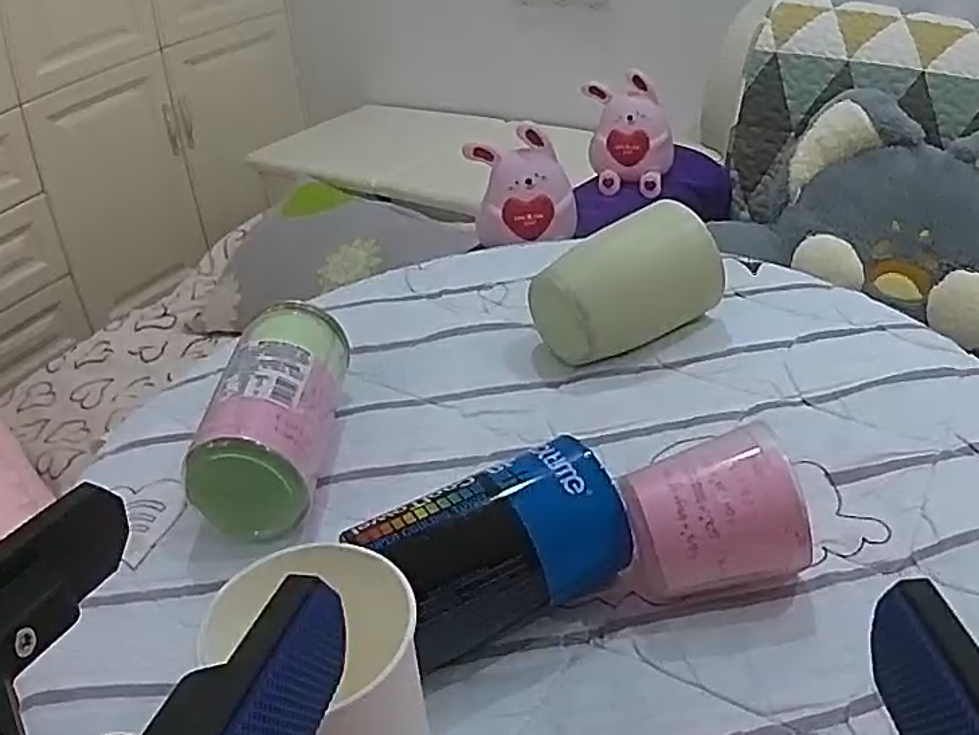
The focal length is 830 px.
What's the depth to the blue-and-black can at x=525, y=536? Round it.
31 centimeters

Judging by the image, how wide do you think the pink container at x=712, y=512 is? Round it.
7 centimeters

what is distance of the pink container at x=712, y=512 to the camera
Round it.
32 centimeters

